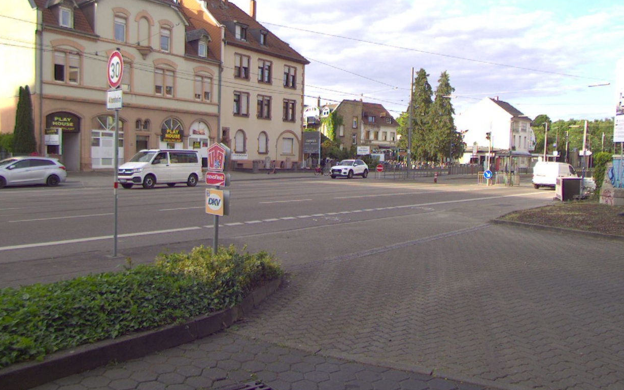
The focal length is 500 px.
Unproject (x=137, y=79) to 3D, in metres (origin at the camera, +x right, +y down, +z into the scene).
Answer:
(-13.43, -8.48, 37.32)

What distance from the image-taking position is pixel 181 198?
59.5 ft

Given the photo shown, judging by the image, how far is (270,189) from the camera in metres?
23.5

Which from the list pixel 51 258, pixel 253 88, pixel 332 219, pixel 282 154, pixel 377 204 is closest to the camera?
pixel 51 258

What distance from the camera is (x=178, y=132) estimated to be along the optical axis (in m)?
40.9

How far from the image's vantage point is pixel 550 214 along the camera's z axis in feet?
44.5

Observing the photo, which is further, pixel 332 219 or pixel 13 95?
pixel 13 95

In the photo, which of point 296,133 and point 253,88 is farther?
point 296,133

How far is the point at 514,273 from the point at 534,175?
30001 millimetres

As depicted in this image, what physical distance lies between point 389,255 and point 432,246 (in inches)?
53.1

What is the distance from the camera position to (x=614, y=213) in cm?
1360

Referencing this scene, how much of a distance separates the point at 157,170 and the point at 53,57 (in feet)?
46.3

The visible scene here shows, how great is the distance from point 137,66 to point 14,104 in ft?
31.7

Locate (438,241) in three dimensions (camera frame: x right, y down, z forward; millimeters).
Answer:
(2606, 918, 10579)

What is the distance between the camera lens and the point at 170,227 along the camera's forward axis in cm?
1159

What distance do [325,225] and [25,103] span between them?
26564 millimetres

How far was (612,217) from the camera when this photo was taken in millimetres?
12614

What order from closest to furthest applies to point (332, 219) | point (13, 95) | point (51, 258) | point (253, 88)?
1. point (51, 258)
2. point (332, 219)
3. point (13, 95)
4. point (253, 88)

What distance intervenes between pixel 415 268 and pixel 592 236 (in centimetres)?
526

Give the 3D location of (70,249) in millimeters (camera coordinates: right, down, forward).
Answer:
(-4510, 983, 9067)

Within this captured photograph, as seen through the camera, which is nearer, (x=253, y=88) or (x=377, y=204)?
(x=377, y=204)

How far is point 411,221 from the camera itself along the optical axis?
1404 cm

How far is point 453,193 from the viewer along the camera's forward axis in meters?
25.0
